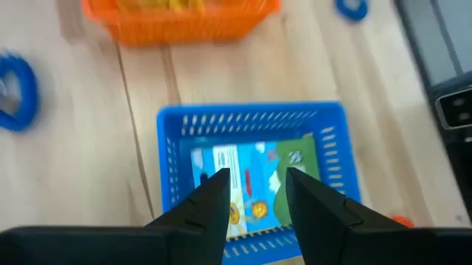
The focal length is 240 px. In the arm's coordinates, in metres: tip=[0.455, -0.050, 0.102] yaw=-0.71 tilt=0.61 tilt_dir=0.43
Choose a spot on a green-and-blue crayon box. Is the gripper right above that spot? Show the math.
Green-and-blue crayon box: pixel (251, 183)
Where the gripper would land: (215, 180)
Offset right in the picture ≈ 0.023 m
Offset up in the picture ≈ -0.002 m
Picture right, in the arm's axes = (cos(yaw), sin(yaw)) = (cos(-0.71), sin(-0.71)) = (0.758, -0.652)
Picture up, in the arm's axes = (-sin(yaw), cos(yaw)) = (0.652, 0.758)
Move = offset right * picture right + offset up * picture up = 0.023 * (0.758, -0.652) + (-0.002) * (0.652, 0.758) = (0.016, -0.017) m
Target = tip + move = (0.455, -0.050) + (0.016, -0.017) = (0.471, -0.067) m
Distance to move = sqrt(0.016^2 + (-0.017)^2) = 0.023 m
Lined up (within 0.02 m)? 0.023 >= 0.02, so no
